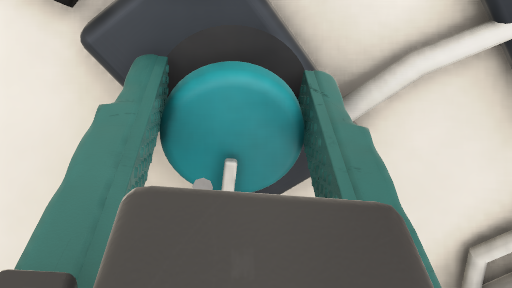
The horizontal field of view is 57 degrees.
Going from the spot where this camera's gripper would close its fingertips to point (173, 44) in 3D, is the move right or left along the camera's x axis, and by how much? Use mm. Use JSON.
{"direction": "left", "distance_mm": 20}

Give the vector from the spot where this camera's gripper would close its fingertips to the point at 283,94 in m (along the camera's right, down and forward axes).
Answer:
(0.016, 0.006, -0.028)

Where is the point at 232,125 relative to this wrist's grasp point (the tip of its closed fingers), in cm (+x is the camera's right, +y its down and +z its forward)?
(0.0, 1.6, -2.4)

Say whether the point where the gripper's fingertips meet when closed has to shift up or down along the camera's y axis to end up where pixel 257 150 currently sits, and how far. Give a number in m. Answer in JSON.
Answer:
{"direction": "down", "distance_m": 0.023}

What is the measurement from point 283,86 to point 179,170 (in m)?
0.043

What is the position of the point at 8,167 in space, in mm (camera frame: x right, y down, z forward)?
(-106, 10, 201)

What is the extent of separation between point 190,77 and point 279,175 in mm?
43

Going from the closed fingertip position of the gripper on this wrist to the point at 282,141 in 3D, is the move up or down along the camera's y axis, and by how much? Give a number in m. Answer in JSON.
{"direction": "down", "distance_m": 0.020}

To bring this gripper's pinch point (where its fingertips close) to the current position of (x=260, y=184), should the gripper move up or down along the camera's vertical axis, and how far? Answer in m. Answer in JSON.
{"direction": "down", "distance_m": 0.035}

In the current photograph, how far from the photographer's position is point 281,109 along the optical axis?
140 mm

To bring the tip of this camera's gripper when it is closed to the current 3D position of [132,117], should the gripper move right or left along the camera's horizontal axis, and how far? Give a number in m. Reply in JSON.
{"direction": "left", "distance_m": 0.025}

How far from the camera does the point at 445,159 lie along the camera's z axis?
0.682 feet

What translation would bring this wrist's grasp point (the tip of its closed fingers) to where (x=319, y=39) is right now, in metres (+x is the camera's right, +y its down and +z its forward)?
(0.031, -0.018, 0.008)

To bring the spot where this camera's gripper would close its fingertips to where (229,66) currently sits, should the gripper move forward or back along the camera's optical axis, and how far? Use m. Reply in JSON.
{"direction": "back", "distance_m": 0.029}

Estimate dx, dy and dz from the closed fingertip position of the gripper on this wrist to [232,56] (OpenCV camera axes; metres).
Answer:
(0.000, -0.009, -0.007)

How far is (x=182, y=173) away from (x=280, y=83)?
0.142ft

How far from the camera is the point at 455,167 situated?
0.211 metres

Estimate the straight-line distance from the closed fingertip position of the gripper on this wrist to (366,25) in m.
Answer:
0.054

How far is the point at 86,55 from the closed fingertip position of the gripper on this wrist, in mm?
57

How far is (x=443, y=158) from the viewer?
20.8 cm
